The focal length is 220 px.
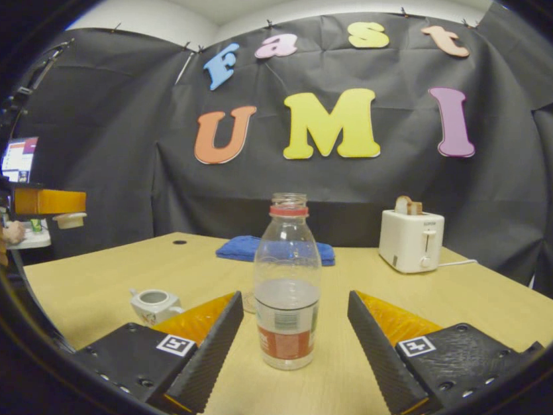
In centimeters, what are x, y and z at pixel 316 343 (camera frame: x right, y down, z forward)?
(4.5, 20.0, 22.1)

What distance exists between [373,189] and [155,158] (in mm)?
1071

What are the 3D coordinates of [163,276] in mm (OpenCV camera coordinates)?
(-268, 182, 429)

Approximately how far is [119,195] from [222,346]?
42.58 inches

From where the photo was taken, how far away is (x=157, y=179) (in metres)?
0.983

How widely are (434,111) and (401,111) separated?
11.8 cm

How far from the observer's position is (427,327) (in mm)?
75

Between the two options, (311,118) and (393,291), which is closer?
(393,291)

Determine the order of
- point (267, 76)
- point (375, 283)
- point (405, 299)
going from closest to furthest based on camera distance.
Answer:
point (405, 299)
point (375, 283)
point (267, 76)

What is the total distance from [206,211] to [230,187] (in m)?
0.177

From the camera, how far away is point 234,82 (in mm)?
877

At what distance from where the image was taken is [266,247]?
16.0cm

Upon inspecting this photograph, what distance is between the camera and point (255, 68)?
82.6 centimetres

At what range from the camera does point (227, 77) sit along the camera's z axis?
903 millimetres

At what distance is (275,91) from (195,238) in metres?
0.772

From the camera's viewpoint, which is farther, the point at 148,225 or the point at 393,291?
the point at 148,225

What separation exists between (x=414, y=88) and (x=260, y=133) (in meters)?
0.628

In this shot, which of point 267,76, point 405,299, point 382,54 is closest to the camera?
point 405,299

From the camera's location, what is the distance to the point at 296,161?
73.8cm

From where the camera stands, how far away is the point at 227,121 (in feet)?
2.853

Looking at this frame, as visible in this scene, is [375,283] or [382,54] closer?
[375,283]

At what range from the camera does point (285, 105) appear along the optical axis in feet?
2.474

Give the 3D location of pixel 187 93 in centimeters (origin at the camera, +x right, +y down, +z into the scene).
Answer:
(-53.5, -73.0, 99.4)
